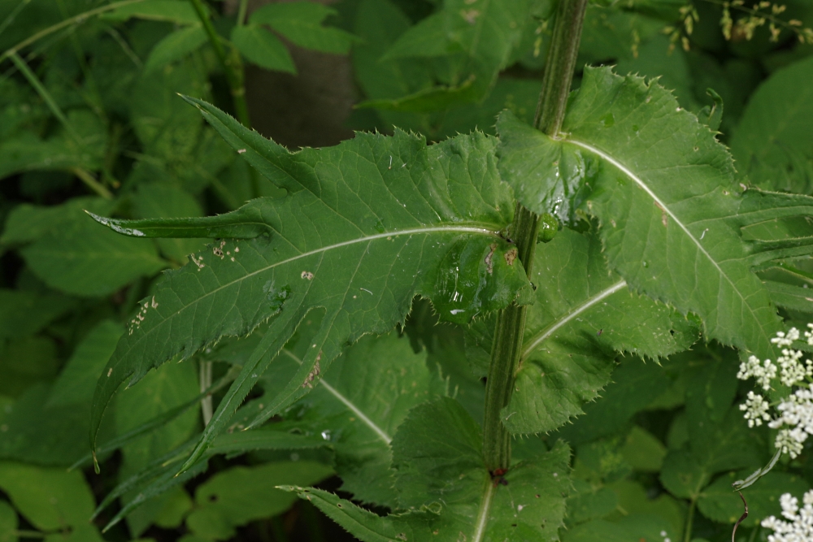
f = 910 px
Depth to the green leaflet at (328, 257), please. Give it in inches.
12.1 inches, roughly.

width of the green leaflet at (328, 257), in inches?
Just about 3.7 inches.

